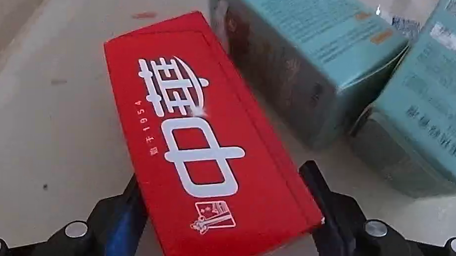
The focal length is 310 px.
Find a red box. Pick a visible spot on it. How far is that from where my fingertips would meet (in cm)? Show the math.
Where the fingertips would meet: at (224, 177), depth ≈ 13.1 cm
Red box: at (224, 191), depth ≈ 8.4 cm
Ahead = object depth − fingertip depth = 8.4 − 13.1 = -4.7 cm
Right of the fingertips ≈ 0.0 cm
Down from the fingertips ≈ -0.8 cm
Straight-line distance = √(ahead² + right² + down²) = √((-4.7)² + 0.0² + (-0.8)²) = 4.8 cm
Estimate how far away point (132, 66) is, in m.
0.109
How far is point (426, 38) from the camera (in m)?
0.088
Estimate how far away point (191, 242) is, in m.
0.075
